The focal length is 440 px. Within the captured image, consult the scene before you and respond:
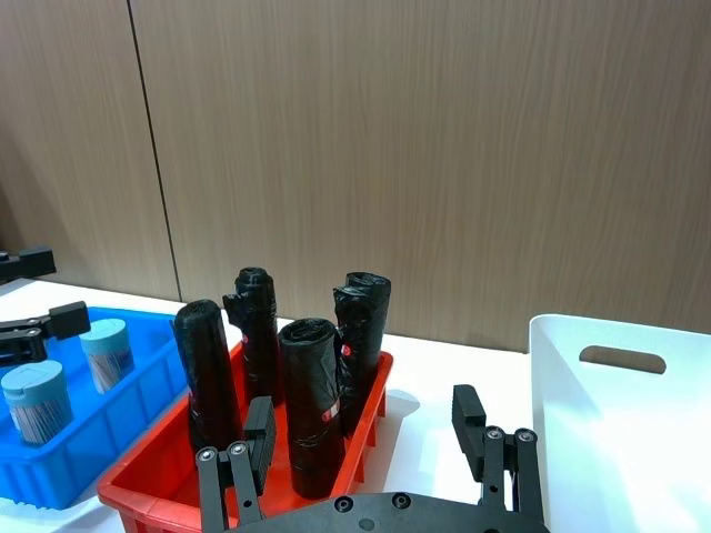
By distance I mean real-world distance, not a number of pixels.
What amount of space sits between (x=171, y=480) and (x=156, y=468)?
3.0cm

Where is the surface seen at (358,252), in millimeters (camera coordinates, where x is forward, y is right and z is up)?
(629, 7, 21)

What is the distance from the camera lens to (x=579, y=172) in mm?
504

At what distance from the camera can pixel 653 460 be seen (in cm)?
42.4

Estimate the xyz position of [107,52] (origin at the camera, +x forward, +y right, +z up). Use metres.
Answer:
(0.636, -0.361, 0.315)

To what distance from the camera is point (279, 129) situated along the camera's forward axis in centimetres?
59.8

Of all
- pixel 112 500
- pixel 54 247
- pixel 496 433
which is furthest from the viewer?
pixel 54 247

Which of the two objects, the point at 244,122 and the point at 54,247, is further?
the point at 54,247

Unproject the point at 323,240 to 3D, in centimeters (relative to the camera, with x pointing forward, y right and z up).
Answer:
(63.9, -4.3, 3.9)

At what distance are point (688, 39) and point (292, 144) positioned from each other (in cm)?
45.2

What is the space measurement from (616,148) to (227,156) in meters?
0.502

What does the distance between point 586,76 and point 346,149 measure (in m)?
0.288

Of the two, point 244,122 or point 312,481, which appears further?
point 244,122

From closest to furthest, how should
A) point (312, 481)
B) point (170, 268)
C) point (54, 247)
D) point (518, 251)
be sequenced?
point (312, 481)
point (518, 251)
point (170, 268)
point (54, 247)

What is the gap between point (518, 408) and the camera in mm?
504

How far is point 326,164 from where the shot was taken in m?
0.596

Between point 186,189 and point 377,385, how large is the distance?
1.468ft

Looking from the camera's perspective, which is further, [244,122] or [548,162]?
[244,122]

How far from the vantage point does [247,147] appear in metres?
0.623

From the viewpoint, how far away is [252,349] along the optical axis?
468mm

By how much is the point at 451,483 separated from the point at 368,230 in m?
0.335

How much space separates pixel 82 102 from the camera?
67.9cm

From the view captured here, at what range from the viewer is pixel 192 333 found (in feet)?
1.177
